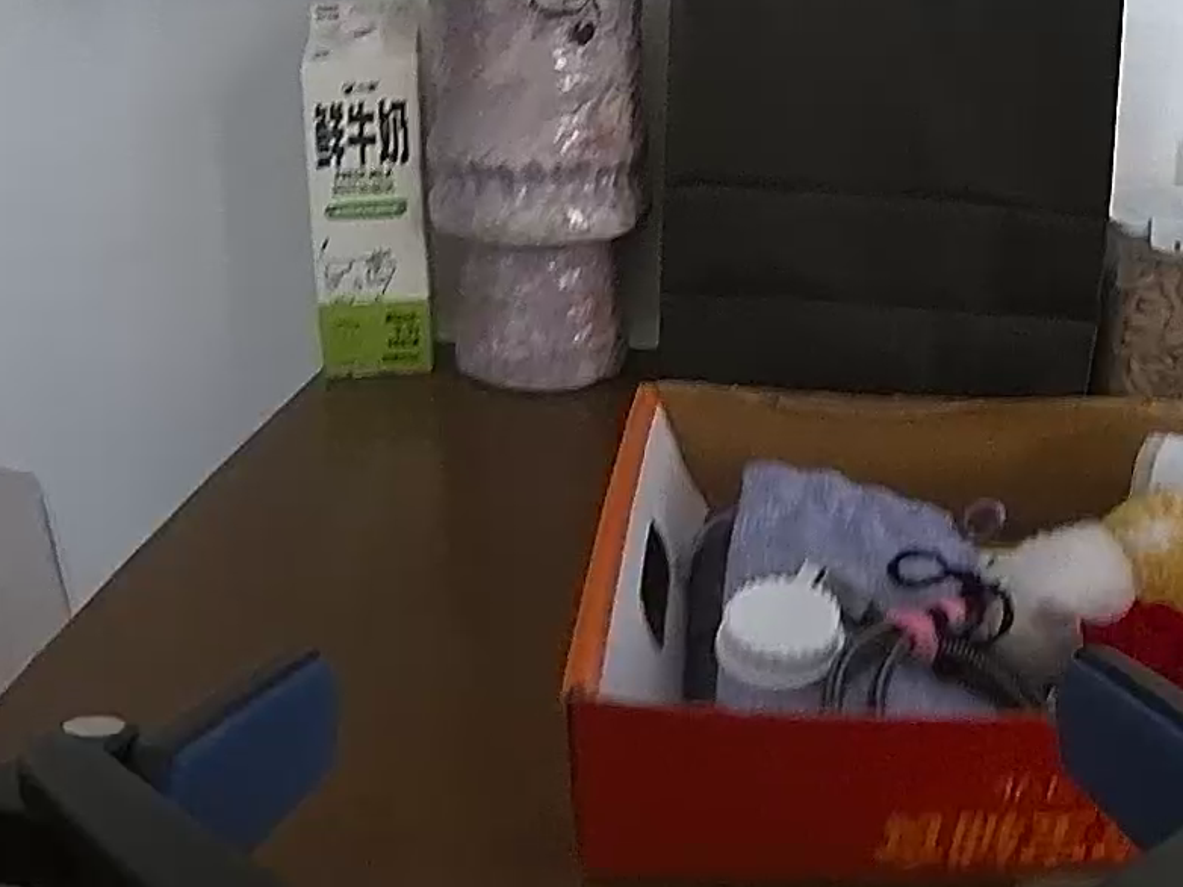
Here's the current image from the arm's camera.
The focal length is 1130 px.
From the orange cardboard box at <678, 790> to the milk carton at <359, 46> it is 50.5 cm.
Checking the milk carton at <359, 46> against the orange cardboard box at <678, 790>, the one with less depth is the orange cardboard box.
